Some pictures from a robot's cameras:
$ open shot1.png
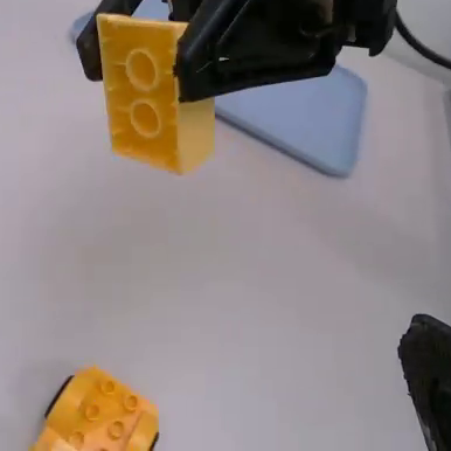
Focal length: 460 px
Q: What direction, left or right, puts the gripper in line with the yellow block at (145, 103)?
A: It's left for the yellow block at (145, 103).
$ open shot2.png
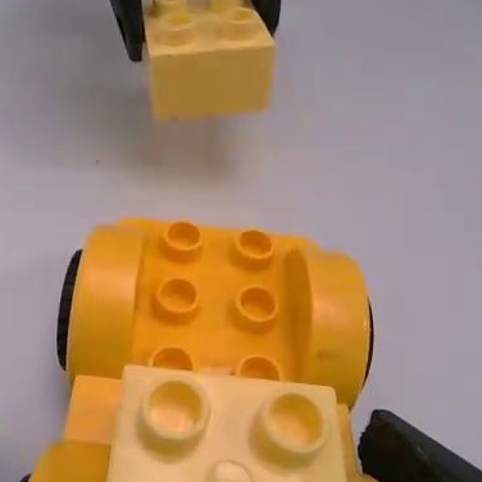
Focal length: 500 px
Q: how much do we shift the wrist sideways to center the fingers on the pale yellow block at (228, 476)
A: Probably 0.007 metres to the right.
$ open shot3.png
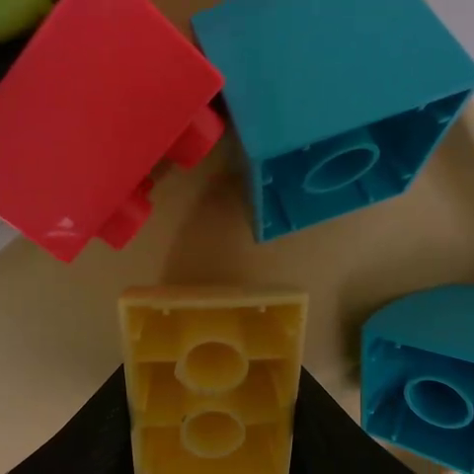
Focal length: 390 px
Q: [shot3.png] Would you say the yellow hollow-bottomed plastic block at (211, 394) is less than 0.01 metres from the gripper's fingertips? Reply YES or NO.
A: NO
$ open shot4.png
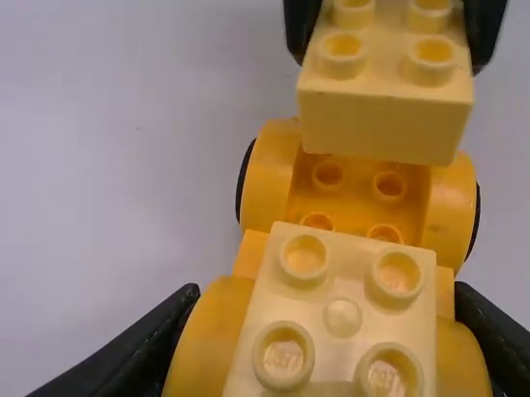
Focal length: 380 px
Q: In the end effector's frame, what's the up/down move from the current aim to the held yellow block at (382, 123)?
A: That's 0.048 metres up, gripper frame.
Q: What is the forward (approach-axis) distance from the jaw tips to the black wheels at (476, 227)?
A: About 0.010 metres, forward only.
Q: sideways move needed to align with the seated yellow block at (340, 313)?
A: I'd say 0.003 metres to the right.
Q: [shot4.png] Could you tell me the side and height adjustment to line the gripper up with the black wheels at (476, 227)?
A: Shift 0.040 metres to the right and 0.017 metres up.
